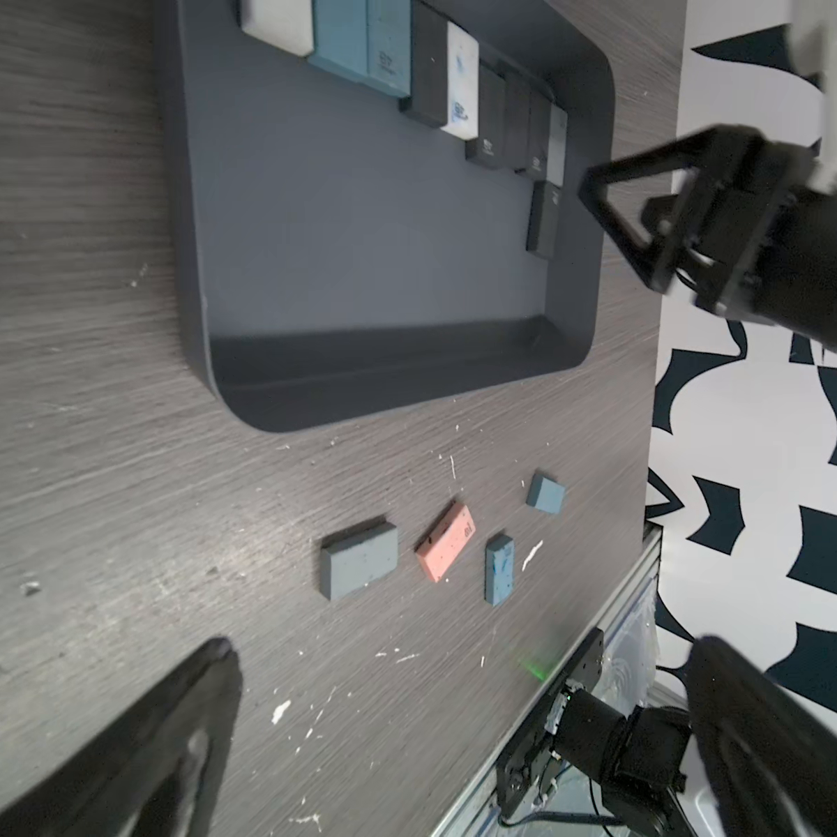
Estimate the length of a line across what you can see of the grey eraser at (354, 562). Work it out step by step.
Physical size ~ 4.6 cm
Endpoints: (320, 576), (398, 546)
Size in pixels = sqrt((398 - 320)**2 + (576 - 546)**2) = 84 px
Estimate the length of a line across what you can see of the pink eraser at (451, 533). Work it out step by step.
Physical size ~ 4.6 cm
Endpoints: (424, 570), (469, 512)
Size in pixels = sqrt((469 - 424)**2 + (570 - 512)**2) = 73 px
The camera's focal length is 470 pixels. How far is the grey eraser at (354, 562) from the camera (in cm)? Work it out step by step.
Distance from the camera = focal length * physical size / size in pixels = 470 * 4.6 / 84 = 25.7 cm
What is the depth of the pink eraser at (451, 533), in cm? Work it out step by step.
Distance from the camera = focal length * physical size / size in pixels = 470 * 4.6 / 73 = 29.6 cm
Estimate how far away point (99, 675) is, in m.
0.17
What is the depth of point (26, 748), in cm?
15.9
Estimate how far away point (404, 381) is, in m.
0.25
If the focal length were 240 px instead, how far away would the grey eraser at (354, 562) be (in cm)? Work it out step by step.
Distance from the camera = focal length * physical size / size in pixels = 240 * 4.6 / 84 = 13.1 cm
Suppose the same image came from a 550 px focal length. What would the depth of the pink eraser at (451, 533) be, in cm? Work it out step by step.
Distance from the camera = focal length * physical size / size in pixels = 550 * 4.6 / 73 = 34.7 cm
